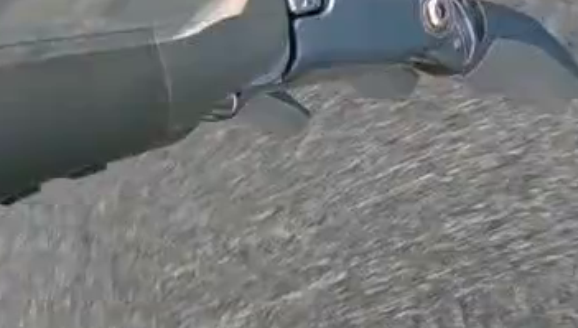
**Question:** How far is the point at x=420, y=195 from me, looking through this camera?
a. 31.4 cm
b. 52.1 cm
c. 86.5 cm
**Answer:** b. 52.1 cm

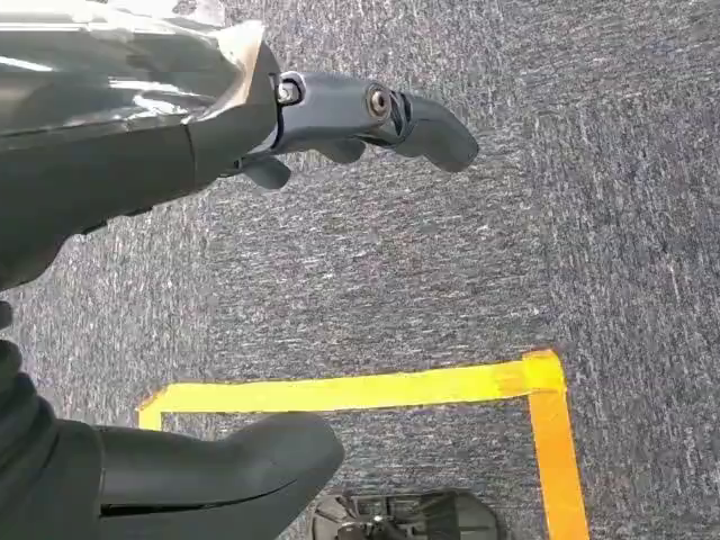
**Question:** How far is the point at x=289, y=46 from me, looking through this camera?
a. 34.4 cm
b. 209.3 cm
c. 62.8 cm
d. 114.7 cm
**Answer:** c. 62.8 cm

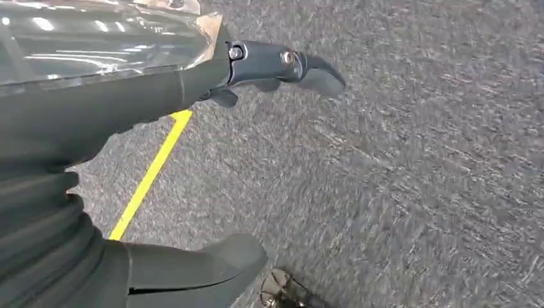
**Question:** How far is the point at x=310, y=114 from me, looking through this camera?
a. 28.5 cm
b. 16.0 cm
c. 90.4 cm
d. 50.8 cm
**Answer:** d. 50.8 cm

